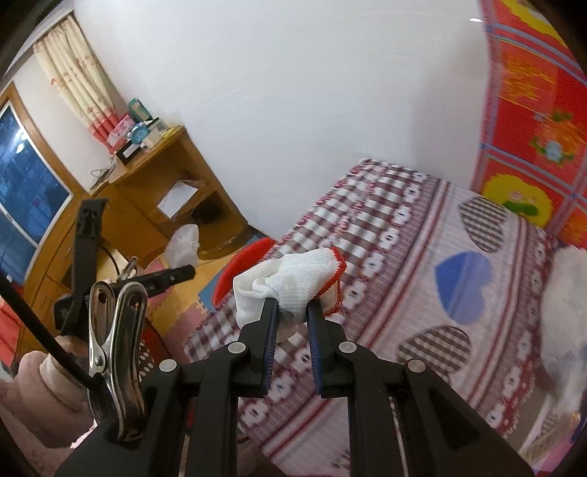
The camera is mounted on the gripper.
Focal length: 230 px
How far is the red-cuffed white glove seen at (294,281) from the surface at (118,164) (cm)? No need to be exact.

Around 161cm.

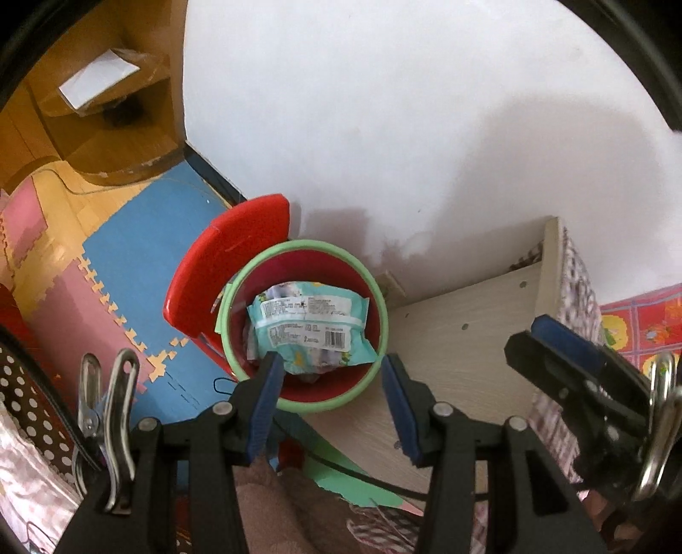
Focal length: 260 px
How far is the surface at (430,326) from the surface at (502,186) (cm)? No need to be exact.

Around 26cm.

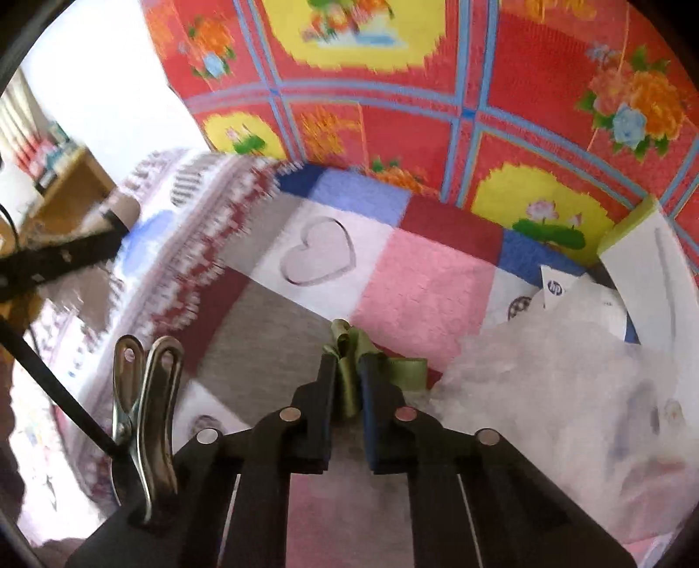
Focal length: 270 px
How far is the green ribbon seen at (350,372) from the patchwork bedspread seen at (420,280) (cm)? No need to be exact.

Around 8cm.

